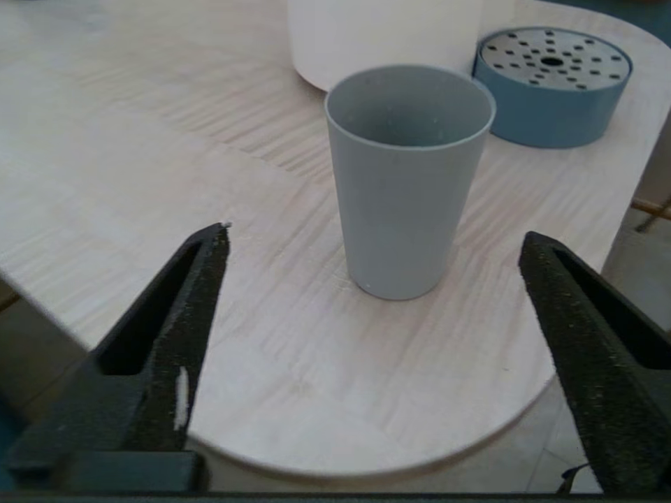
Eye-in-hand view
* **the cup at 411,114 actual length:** 12.7 centimeters
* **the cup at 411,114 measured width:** 7.2 centimeters
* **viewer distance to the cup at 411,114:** 25.5 centimeters
